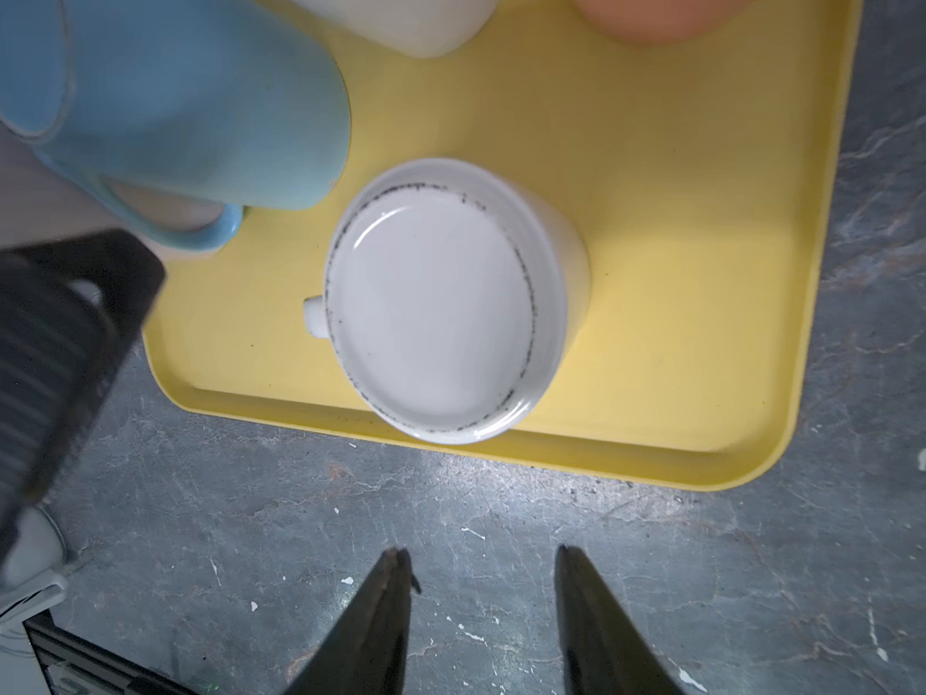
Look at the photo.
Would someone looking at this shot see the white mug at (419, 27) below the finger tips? No.
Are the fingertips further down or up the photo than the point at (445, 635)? Up.
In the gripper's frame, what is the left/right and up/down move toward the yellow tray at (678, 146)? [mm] Right by 80 millimetres / up by 84 millimetres.
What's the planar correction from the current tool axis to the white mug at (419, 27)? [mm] Left by 21 millimetres / up by 122 millimetres.
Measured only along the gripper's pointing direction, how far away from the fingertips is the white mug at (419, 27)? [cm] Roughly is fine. About 12 centimetres.
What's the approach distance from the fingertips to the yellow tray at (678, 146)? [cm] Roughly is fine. About 11 centimetres.
